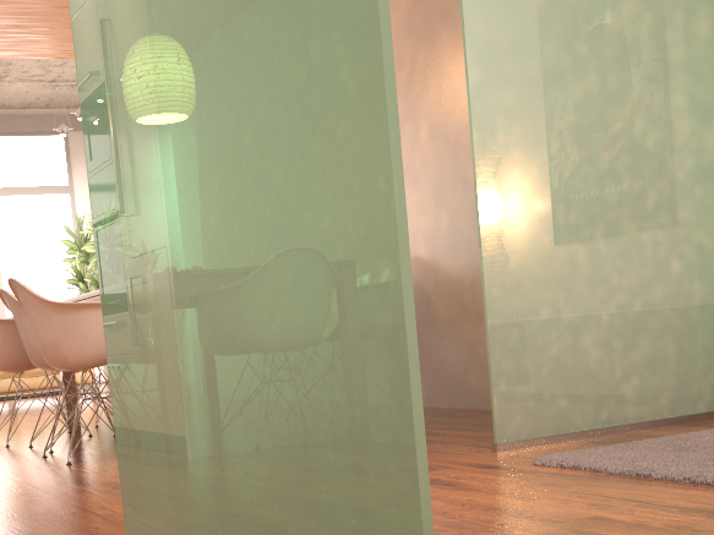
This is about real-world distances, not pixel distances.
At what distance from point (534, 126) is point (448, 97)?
180 centimetres

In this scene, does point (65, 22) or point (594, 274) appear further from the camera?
point (65, 22)

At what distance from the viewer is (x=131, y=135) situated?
2.13 meters

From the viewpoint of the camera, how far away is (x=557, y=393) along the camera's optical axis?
4.01m

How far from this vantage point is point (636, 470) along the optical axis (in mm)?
3077

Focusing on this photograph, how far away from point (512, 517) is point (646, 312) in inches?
72.0

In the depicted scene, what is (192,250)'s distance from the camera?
73.9 inches

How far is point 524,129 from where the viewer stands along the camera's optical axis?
13.2 ft

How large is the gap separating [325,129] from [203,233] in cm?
47

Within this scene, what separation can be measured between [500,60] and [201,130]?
2.37m

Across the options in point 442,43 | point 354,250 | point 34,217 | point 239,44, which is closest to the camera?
point 354,250

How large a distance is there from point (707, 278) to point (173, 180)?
298 cm

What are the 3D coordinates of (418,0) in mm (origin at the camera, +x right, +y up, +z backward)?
(312, 1391, -6022)

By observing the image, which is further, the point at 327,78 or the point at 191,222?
the point at 191,222

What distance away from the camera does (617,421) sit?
4.13 m

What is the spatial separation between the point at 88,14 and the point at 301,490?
125 cm

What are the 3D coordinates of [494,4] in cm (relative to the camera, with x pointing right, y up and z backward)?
(47, 91, -401)

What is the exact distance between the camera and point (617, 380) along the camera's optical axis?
4143 millimetres

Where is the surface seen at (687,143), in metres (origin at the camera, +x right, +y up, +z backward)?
(1.26, 0.46, -4.39)

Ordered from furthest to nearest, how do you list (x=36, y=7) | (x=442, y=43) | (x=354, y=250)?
(x=36, y=7), (x=442, y=43), (x=354, y=250)

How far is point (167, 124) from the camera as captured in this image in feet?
6.39

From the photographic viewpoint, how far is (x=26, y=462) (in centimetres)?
492

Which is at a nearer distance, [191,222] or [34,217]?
[191,222]
